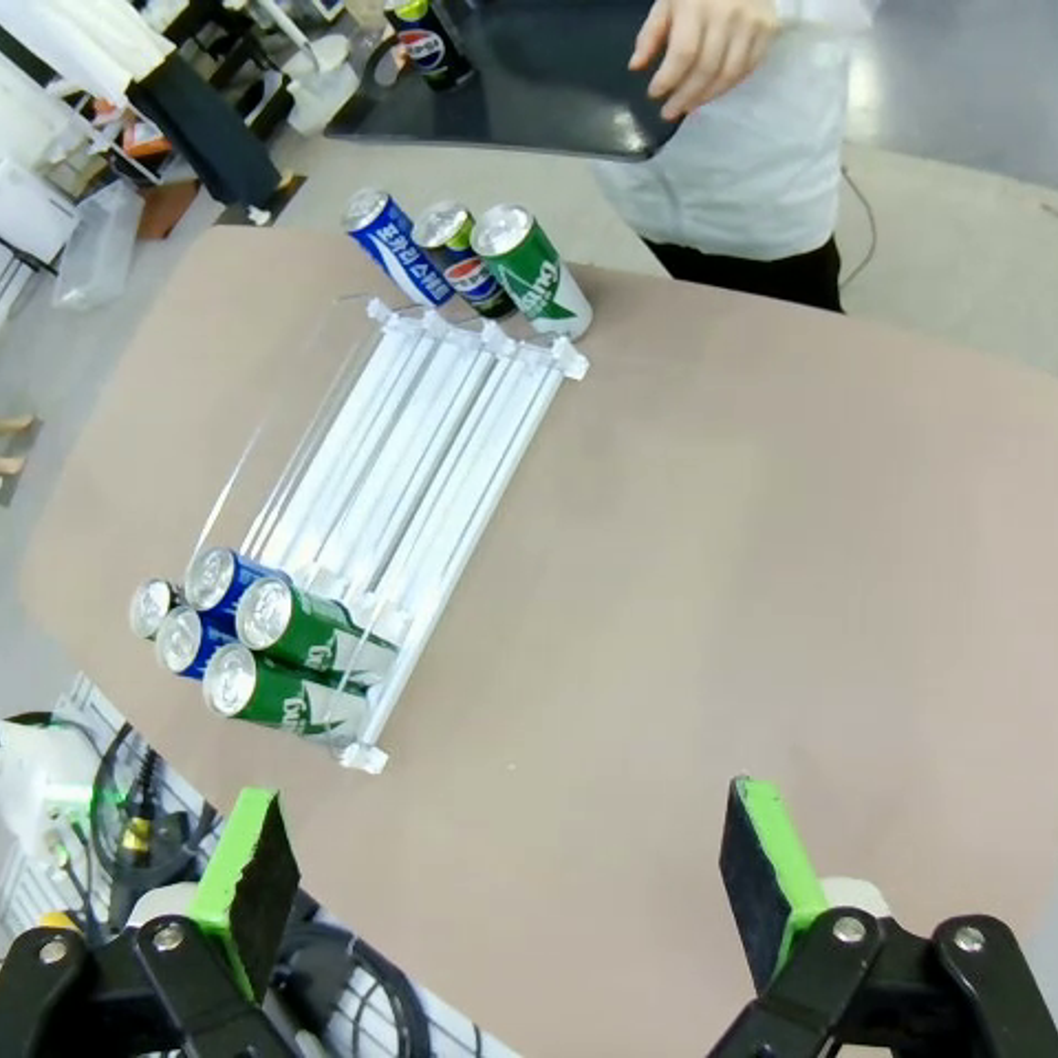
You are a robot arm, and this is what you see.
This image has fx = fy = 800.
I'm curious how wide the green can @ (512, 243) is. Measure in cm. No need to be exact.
approximately 5 centimetres

